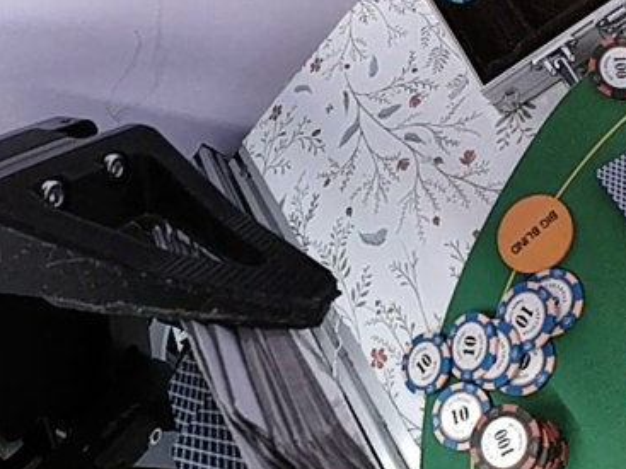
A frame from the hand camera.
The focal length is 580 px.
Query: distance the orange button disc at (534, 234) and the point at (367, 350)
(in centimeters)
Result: roughly 13.8 cm
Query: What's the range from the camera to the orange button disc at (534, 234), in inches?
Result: Somewhere near 12.7 in.
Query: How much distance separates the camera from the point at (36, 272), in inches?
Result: That's 4.2 in.
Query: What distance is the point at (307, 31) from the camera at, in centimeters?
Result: Roughly 62.4 cm.
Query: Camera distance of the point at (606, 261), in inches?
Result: Roughly 11.3 in.
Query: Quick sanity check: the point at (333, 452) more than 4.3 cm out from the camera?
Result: Yes
